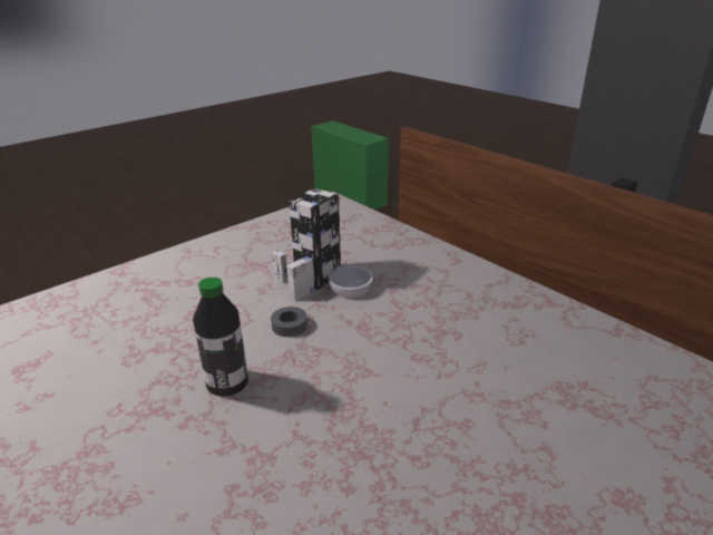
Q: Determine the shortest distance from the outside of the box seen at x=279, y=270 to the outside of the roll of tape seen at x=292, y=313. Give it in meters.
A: 0.104 m
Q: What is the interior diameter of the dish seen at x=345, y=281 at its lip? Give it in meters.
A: 0.073 m
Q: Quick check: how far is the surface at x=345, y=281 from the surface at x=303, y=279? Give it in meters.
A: 0.090 m
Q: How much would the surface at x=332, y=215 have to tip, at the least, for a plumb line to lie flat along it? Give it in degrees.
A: 0 degrees
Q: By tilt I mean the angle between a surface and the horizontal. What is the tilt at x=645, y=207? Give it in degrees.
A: 89 degrees
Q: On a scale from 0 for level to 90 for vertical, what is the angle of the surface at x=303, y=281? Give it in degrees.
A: 90 degrees
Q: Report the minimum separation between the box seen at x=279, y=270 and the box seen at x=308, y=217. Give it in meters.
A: 0.013 m
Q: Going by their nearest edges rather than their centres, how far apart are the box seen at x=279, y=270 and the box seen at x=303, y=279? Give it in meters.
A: 0.046 m
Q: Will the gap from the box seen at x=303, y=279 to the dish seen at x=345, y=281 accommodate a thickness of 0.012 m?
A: yes
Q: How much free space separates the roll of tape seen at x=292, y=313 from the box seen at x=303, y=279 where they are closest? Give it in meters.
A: 0.044 m
